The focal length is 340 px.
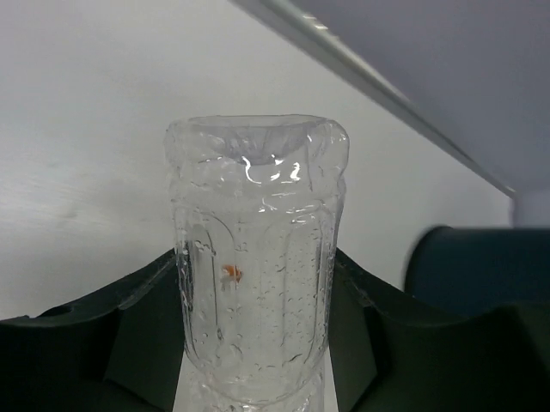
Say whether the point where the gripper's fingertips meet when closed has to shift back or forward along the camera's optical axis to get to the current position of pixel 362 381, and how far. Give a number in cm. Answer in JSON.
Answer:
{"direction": "back", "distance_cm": 7.2}

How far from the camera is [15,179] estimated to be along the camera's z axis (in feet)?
0.860

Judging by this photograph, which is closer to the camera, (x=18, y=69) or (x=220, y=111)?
(x=18, y=69)

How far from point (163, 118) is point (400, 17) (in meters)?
0.324

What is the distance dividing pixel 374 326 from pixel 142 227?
28.3 cm

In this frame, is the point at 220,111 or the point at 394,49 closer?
the point at 220,111

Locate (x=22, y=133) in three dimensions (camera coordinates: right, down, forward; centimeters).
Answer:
(-20.0, -6.3, 26.7)

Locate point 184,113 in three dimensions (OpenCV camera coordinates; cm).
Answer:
(-8.9, -10.0, 34.3)

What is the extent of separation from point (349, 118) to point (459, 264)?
0.842ft

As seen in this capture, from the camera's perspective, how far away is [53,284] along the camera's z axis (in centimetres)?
27.2

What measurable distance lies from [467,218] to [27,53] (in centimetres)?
69.7

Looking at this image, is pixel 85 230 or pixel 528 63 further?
pixel 528 63

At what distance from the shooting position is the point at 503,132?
59.7cm

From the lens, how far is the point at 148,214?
1.039ft

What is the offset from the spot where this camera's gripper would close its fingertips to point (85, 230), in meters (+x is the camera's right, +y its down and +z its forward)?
(-0.154, -0.001, 0.137)

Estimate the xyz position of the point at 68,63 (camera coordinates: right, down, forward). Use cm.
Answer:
(-17.6, -12.8, 28.7)

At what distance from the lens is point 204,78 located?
0.357 m

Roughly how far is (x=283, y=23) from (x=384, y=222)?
310 mm

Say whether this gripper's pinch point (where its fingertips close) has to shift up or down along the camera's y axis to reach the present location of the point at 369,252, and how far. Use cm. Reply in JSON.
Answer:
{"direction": "down", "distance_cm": 4.2}

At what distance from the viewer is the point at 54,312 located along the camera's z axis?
0.076 meters

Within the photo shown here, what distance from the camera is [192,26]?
0.354 m

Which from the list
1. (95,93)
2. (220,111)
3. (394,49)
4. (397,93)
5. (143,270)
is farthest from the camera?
(397,93)

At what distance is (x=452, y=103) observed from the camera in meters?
0.556

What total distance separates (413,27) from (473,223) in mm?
400

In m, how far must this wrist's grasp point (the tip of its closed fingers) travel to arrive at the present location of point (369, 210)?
0.368

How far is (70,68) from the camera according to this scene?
28.8 cm

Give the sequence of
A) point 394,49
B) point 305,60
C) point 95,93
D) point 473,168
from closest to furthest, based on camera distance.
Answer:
point 95,93, point 305,60, point 394,49, point 473,168
